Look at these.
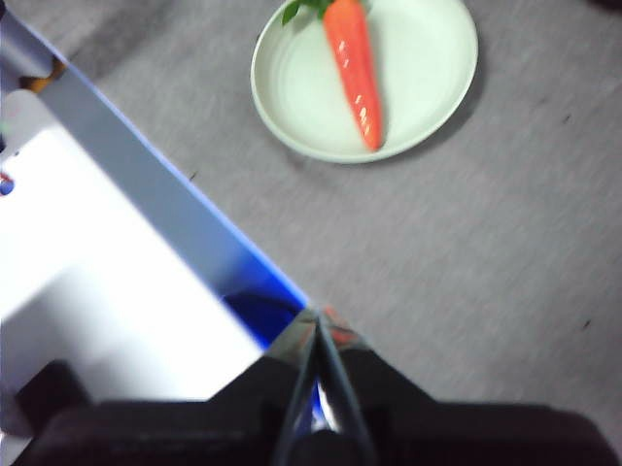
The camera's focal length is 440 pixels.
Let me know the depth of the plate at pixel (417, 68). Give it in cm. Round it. 40 cm
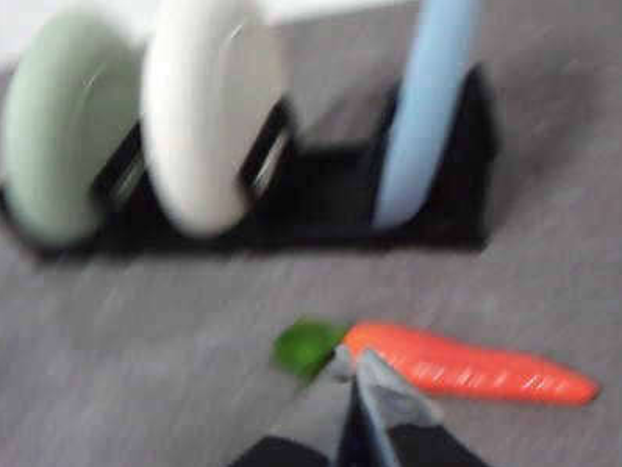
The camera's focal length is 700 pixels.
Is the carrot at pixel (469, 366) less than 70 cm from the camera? yep
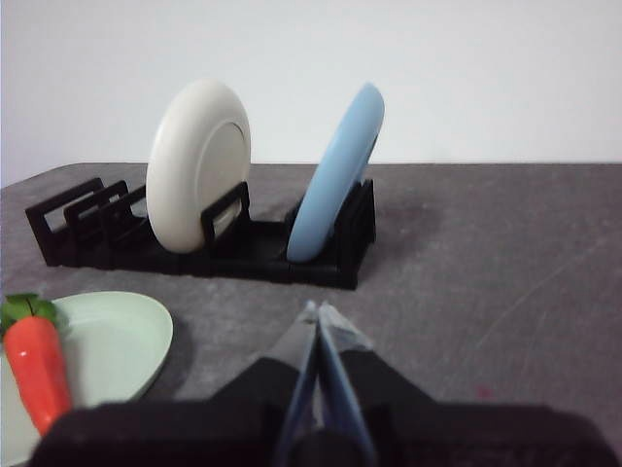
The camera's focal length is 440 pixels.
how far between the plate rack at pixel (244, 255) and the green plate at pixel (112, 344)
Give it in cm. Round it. 17 cm
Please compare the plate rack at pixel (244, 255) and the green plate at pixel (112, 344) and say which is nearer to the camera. the green plate
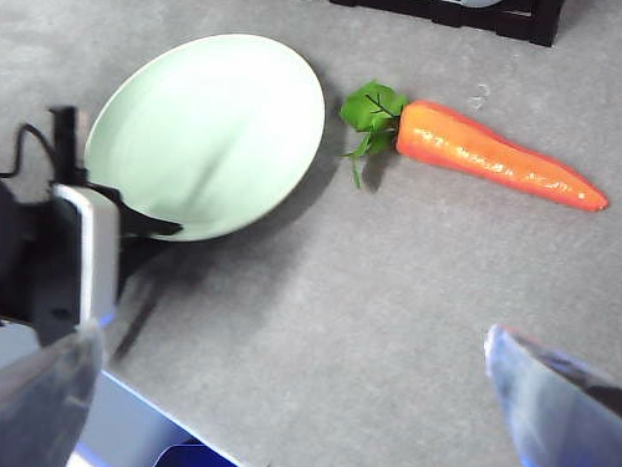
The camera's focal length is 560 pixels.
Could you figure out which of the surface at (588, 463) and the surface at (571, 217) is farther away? the surface at (571, 217)
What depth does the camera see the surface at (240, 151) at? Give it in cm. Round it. 45 cm
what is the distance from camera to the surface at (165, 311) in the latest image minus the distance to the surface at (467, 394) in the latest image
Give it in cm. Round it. 7 cm
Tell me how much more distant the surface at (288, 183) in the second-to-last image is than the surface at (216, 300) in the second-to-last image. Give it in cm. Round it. 30 cm
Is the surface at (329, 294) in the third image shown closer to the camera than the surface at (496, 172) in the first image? nope
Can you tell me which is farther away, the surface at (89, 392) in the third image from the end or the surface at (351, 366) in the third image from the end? the surface at (89, 392) in the third image from the end
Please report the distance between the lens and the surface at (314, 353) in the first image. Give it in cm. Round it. 11 cm
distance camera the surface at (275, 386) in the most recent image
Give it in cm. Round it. 37 cm
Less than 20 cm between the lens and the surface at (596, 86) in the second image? nope
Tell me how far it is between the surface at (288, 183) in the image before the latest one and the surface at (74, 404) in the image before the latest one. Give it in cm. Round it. 48 cm
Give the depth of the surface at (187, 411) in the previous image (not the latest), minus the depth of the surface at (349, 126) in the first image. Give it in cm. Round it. -34 cm
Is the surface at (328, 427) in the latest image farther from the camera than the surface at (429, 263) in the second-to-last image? nope
